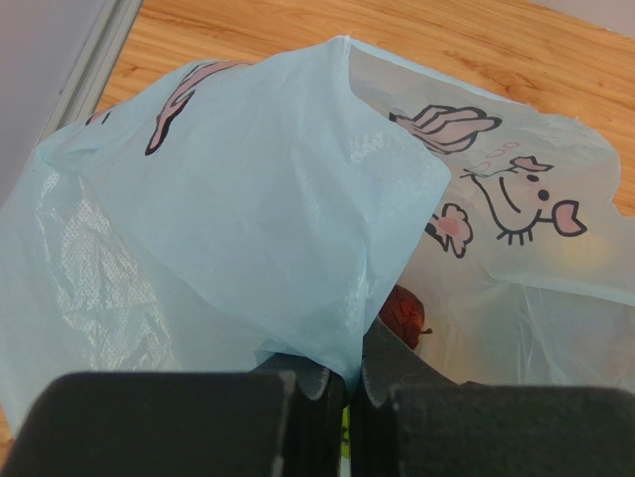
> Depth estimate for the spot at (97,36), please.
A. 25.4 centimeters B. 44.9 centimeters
B
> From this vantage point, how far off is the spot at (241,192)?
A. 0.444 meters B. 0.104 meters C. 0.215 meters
B
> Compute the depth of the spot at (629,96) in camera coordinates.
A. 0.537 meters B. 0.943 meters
A
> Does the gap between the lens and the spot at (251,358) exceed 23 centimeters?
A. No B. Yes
A
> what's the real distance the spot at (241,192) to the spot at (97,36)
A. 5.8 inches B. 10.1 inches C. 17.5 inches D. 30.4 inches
C
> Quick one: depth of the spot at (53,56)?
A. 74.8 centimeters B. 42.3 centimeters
B
